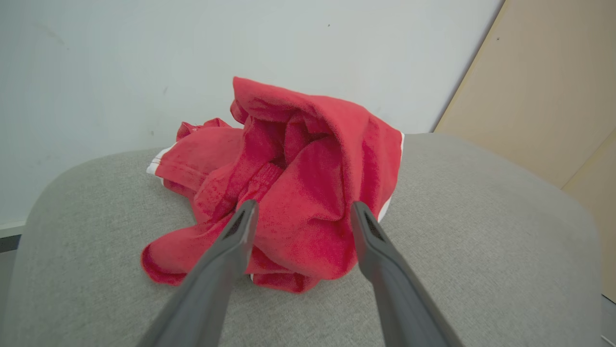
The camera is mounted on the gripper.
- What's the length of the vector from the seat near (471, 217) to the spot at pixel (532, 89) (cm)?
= 80.2
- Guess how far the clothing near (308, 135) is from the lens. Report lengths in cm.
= 12.3
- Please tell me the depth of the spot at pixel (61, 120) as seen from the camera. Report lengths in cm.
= 39.2
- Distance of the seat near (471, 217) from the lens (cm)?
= 28.9
